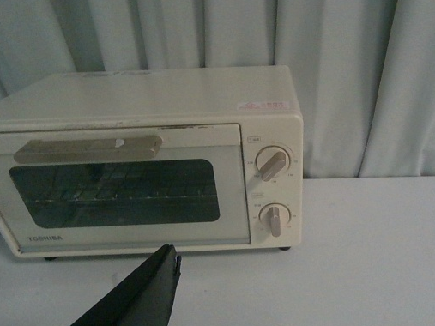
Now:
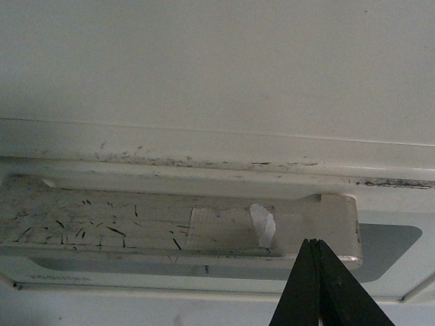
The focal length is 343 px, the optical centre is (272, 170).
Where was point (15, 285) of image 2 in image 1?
[19, 249]
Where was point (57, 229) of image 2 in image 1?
[47, 143]
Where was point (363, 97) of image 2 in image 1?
[162, 100]
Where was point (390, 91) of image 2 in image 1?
[174, 99]
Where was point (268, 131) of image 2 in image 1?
[122, 110]
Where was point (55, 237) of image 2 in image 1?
[46, 144]
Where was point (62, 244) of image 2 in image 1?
[48, 145]
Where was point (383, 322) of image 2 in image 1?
on the gripper
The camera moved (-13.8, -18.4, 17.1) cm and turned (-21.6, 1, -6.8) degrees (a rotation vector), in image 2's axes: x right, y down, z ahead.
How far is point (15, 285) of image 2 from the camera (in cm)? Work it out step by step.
Match in image 1: (19, 249)
Lens distortion: small
Without the rotation = (19, 249) rotated by (21.6, -1, 6.8) degrees = (9, 87)
Parallax in y = 87 - 285 = -198 px
Pixels from centre = 87 - 170 = -83 px
Depth = (focal length * move down - pixels from centre * move ahead) / parallax = (343 * (-18.4) - (-83) * 17.1) / (-198) = (-6311.2 - (-1419.3)) / (-198) = -4891.9 / (-198) = 24.7 cm
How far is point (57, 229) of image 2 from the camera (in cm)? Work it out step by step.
Match in image 1: (47, 143)
Lens distortion: small
Without the rotation = (47, 143) rotated by (21.6, -1, 6.8) degrees = (22, -32)
Parallax in y = -32 - 229 = -261 px
Pixels from centre = -32 - 170 = -202 px
Depth = (focal length * move down - pixels from centre * move ahead) / parallax = (343 * (-18.4) - (-202) * 17.1) / (-261) = (-6311.2 - (-3454.2)) / (-261) = -2857 / (-261) = 10.9 cm
